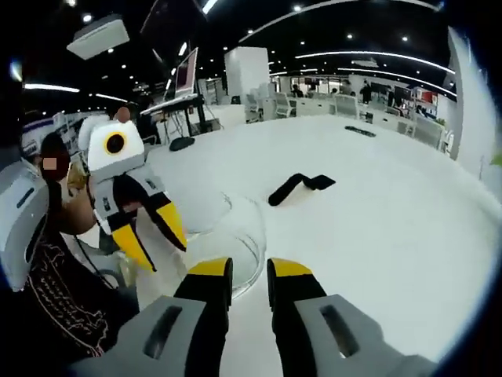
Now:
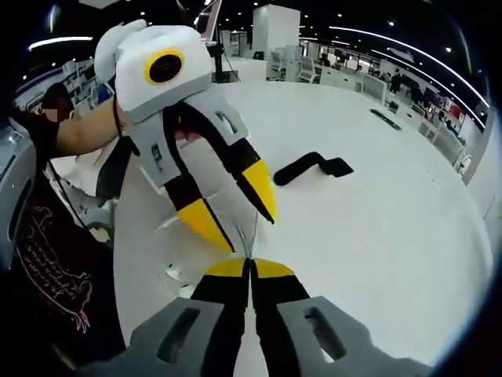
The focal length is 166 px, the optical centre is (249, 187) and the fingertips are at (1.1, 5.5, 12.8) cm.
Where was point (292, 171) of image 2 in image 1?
[282, 192]
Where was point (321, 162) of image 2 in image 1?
[305, 180]
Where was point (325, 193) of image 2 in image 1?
[315, 204]
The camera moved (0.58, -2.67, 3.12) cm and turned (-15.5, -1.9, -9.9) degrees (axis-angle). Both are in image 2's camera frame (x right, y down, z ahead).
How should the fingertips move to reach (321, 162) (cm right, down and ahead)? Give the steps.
In image 1: (305, 180)
Lens distortion: too large to triangulate
Estimated depth ≈ 22.0 cm
Right of the camera ≈ 10.2 cm
Down from the camera ≈ -3.6 cm
From the fingertips = (right, down, depth) − fingertips = (10.2, -3.6, 22.0) − (1.1, 5.5, 12.8) = (9.1, -9.1, 9.2) cm
Between the fingers? no
